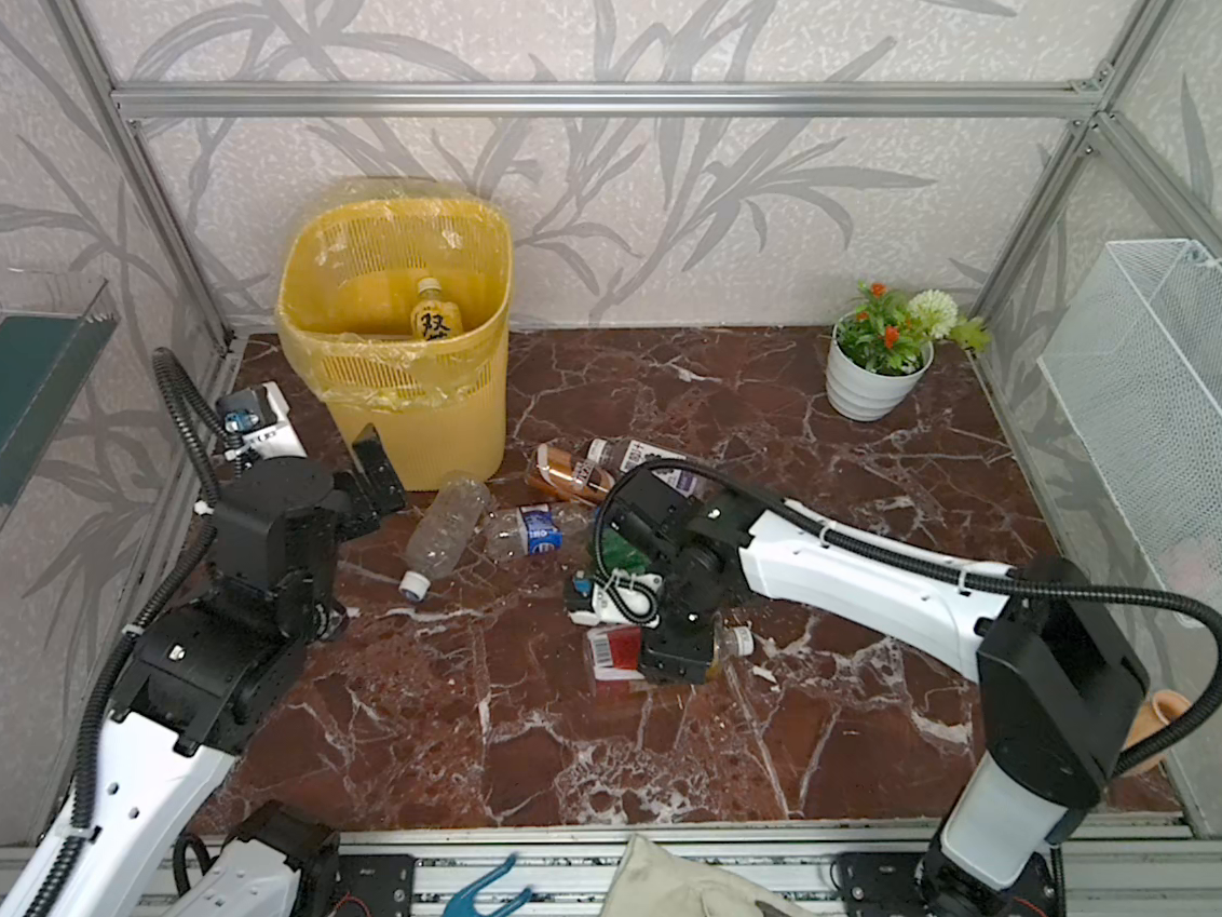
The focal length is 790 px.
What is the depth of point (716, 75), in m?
0.962
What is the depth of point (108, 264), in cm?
99.4
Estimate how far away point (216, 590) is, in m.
0.500
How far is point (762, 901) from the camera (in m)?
0.745
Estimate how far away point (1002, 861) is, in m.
0.607
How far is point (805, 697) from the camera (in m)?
0.876
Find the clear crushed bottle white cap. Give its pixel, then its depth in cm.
(447, 531), 95.1 cm
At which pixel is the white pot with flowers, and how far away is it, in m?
(879, 351), 1.052 m
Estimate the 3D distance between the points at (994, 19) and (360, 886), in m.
1.141
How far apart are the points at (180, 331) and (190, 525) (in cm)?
32.1
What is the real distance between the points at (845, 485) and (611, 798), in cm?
50.9
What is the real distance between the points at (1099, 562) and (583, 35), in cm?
91.2
